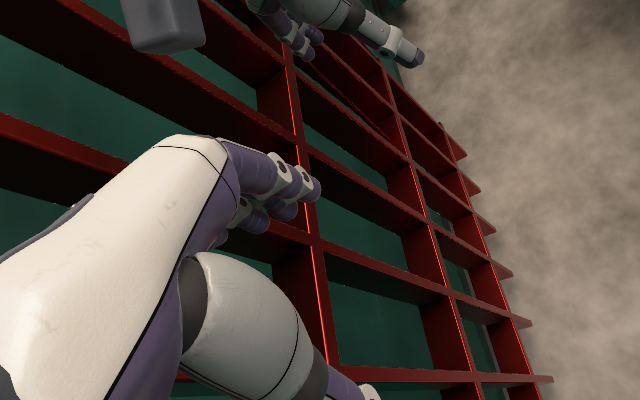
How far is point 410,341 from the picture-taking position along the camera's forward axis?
2.682ft

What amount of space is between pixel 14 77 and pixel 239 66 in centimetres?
24.3

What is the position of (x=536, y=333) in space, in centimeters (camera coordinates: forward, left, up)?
(108.8, -55.4, -34.1)

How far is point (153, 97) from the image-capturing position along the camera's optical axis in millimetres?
404

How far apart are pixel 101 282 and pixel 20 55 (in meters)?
0.46

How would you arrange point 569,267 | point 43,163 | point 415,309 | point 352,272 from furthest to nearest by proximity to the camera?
point 569,267, point 415,309, point 352,272, point 43,163

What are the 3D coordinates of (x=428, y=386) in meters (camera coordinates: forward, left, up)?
(0.562, -0.143, -0.247)

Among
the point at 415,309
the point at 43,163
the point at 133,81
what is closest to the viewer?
the point at 43,163

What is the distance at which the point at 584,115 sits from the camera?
3.868 ft

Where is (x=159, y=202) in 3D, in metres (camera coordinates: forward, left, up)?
(0.100, 0.038, -0.001)

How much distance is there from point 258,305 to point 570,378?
1169 mm

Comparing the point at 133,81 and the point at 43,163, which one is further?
the point at 133,81

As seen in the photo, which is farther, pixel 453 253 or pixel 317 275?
pixel 453 253

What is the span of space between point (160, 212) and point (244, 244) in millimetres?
315

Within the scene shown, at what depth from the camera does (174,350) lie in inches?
3.31

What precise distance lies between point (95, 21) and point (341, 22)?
19.8 centimetres

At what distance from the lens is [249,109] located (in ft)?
1.48

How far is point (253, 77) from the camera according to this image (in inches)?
22.47

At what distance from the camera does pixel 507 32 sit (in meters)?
1.41

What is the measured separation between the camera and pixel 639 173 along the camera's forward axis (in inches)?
41.54

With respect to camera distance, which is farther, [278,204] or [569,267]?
[569,267]

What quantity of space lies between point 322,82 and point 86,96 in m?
0.42

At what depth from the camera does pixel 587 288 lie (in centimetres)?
104.9
